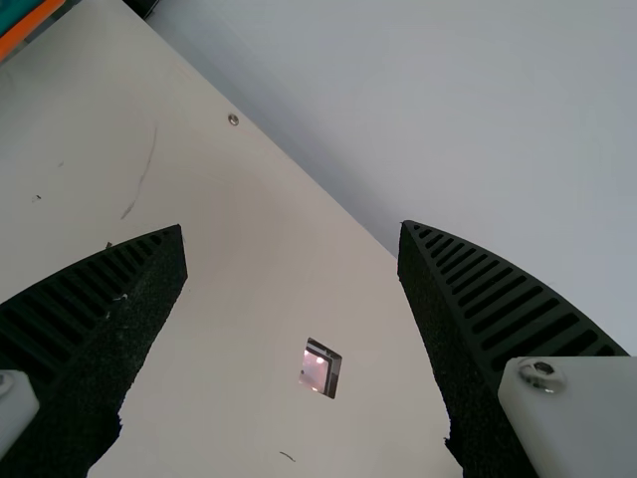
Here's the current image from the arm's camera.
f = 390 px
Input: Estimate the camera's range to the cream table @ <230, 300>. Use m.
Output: 0.391 m, roughly.
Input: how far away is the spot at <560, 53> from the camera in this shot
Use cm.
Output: That's 40.6 cm.
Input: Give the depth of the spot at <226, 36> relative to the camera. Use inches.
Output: It's roughly 18.1 in from the lens.
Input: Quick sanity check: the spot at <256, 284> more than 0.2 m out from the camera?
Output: yes
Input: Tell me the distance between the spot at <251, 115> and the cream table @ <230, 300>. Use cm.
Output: Around 27.7 cm.
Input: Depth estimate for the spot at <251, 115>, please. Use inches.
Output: Close to 21.3 in.
